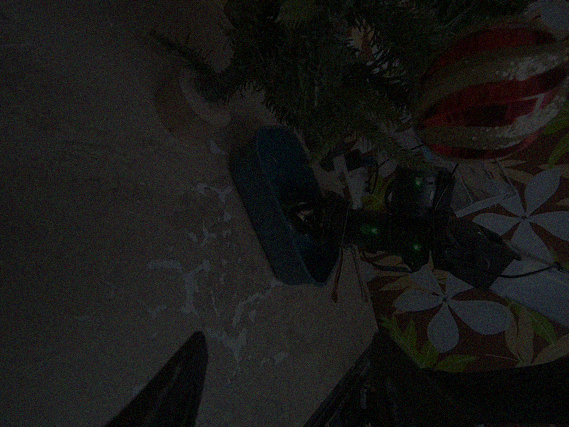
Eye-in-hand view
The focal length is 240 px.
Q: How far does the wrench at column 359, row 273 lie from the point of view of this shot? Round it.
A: 27 inches
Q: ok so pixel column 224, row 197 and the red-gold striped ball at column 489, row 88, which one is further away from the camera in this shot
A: pixel column 224, row 197
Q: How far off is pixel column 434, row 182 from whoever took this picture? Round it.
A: 12 inches
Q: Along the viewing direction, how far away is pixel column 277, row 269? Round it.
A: 14 inches
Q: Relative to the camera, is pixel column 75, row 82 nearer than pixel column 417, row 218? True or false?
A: true
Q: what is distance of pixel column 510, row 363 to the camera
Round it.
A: 23 inches
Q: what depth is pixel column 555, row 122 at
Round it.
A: 23 inches
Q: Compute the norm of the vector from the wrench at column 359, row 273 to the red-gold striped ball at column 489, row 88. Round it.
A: 25 inches
